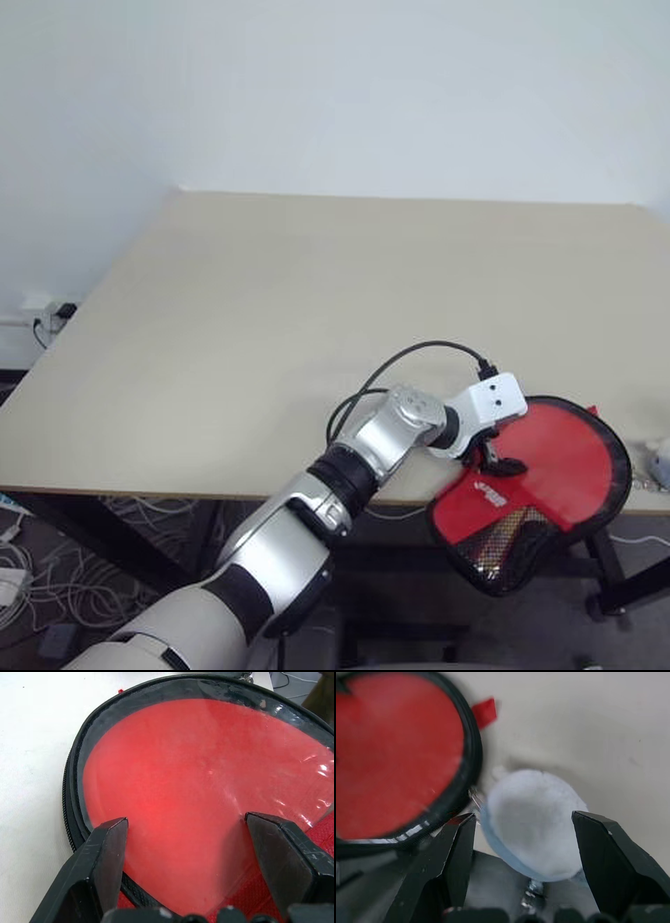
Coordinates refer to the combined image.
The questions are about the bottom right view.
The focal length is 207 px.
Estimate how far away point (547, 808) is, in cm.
14.1
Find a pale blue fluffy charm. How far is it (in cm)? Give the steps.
Location: (531, 826)
Opposite edges: (526, 876), (538, 770)
Span in pixels = sqrt((538 - 526)**2 + (876 - 770)**2) = 107 px
Physical span ~ 6.9 cm
Distance from the camera = focal length * physical span / span in pixels = 207 * 6.9 / 107 = 13.3 cm
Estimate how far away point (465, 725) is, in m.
0.191
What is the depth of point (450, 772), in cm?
18.9
